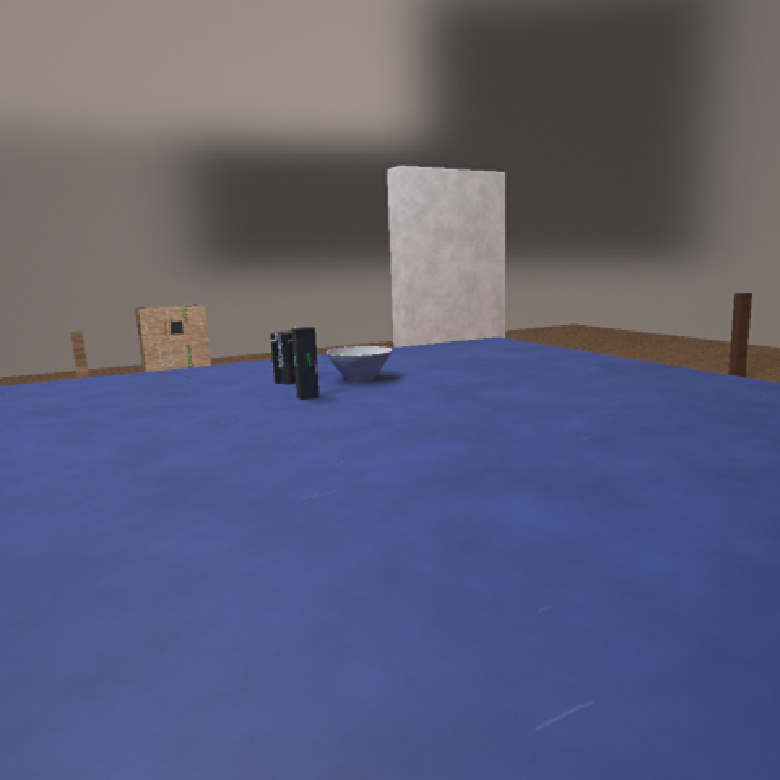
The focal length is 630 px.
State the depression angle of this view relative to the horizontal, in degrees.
12 deg
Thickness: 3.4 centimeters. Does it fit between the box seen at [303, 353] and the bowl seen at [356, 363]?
yep
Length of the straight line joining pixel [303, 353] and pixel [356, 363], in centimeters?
9.2 centimeters
